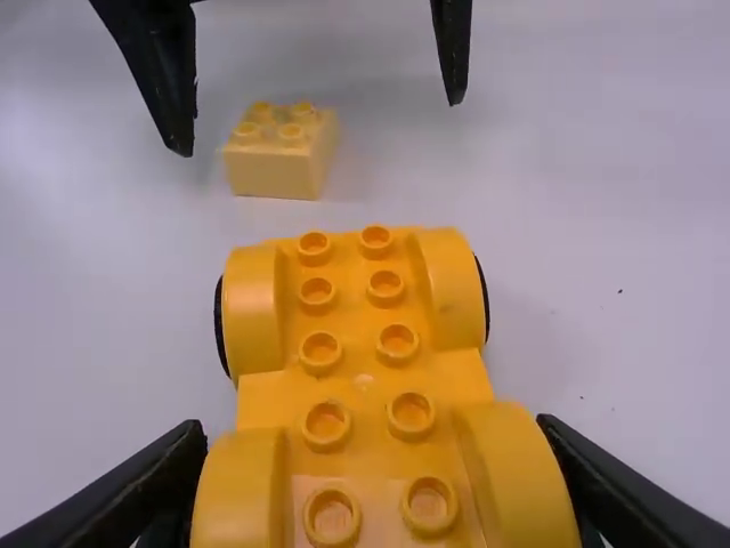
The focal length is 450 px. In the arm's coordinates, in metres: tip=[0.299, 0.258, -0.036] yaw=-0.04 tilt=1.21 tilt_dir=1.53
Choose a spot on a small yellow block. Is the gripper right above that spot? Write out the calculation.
Small yellow block: at (280, 147)
Spot straight below the gripper: (369, 443)
Error right in the picture ≈ -0.030 m
Error up in the picture ≈ 0.100 m
Picture right, in the arm's axes = (cos(yaw), sin(yaw)) = (cos(-0.04), sin(-0.04)) = (0.999, -0.040)
Picture up, in the arm's axes = (-sin(yaw), cos(yaw)) = (0.040, 0.999)
Move = error right · picture right + error up · picture up = -0.030 · (0.999, -0.040) + 0.100 · (0.040, 0.999) = (-0.026, 0.101) m
Goal = tip + move = (0.299, 0.258) + (-0.026, 0.101) = (0.273, 0.359) m
Length of the move = √((-0.026)² + 0.101²) = 0.104 m
Lined up (within 0.02 m)? 0.104 ≥ 0.02, so no
